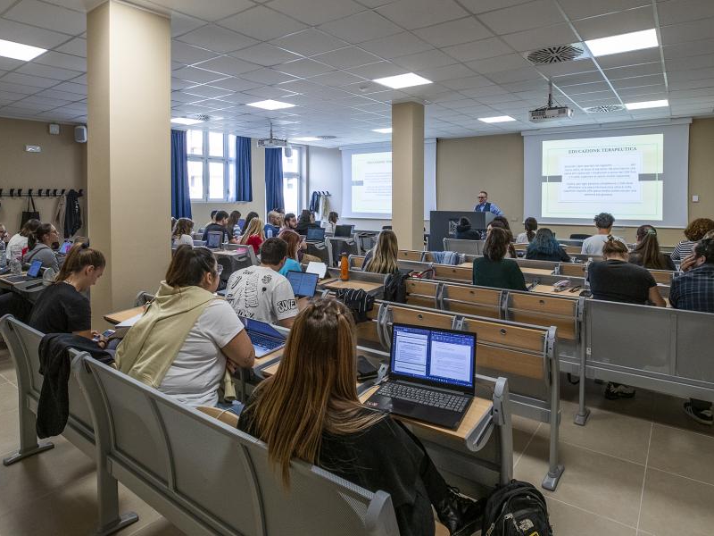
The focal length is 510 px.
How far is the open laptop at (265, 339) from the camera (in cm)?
264.3
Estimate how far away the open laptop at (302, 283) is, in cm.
366.8
